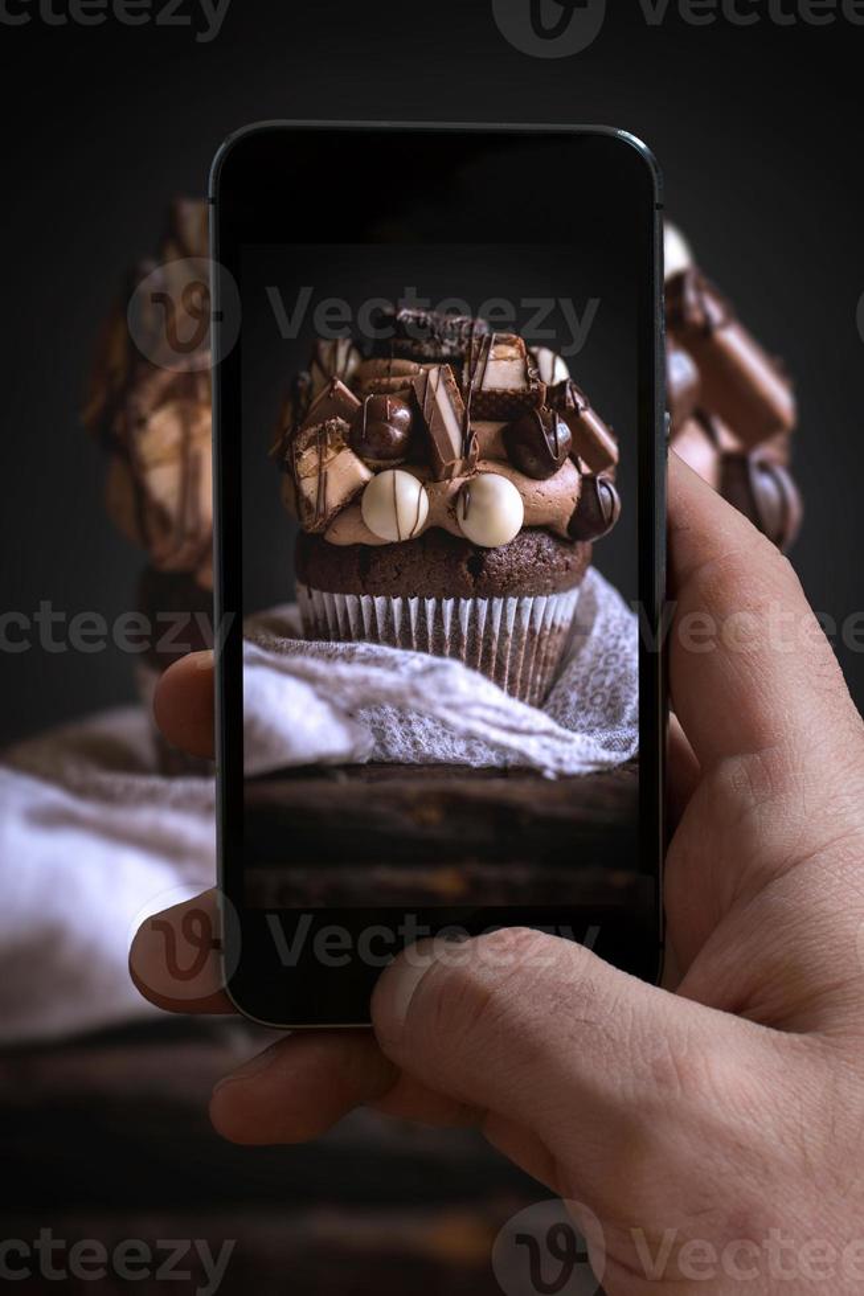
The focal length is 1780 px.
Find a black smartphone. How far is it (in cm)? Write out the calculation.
Position in the image: (434, 545)
Edge pixels: (368, 1021), (447, 128)
Size in the image = √((447 - 368)² + (1021 - 128)²) = 896 px
Physical size ≈ 12.3 cm
Distance = focal length · physical size / size in the image = 1780 · 12.3 / 896 = 24.4 cm
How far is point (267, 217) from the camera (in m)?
0.242
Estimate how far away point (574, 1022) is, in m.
0.210
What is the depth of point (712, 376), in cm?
34.9
